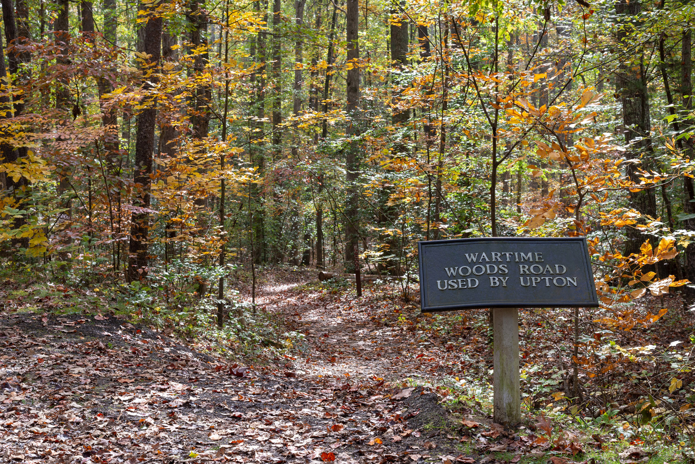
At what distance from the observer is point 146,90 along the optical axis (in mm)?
7621

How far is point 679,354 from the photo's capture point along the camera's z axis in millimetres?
4715

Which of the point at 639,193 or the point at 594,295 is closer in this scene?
the point at 594,295

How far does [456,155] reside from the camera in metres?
10.8

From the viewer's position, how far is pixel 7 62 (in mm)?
12000

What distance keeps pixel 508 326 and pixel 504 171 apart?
5.08 m

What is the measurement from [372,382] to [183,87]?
5.55 metres

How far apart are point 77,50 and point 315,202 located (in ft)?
35.6

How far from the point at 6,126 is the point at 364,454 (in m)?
7.85

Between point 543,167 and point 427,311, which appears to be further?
point 543,167

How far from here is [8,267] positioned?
27.6 feet

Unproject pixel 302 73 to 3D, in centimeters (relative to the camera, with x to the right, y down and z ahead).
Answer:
(-251, -893, 2647)

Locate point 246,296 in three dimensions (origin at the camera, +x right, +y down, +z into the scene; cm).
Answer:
(-347, 222, 1622)

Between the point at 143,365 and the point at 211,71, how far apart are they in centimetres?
477

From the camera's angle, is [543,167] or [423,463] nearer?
[423,463]

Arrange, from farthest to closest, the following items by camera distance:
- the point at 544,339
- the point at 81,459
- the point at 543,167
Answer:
1. the point at 543,167
2. the point at 544,339
3. the point at 81,459

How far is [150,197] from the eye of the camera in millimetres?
10281

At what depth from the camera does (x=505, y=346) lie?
3799mm

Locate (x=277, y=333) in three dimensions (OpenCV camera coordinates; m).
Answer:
(-1.38, 2.00, 9.26)

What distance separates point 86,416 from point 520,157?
725 cm

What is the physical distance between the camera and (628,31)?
830 centimetres

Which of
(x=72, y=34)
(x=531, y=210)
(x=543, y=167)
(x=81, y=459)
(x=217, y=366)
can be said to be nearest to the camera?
(x=81, y=459)

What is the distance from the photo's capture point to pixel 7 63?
1233 centimetres
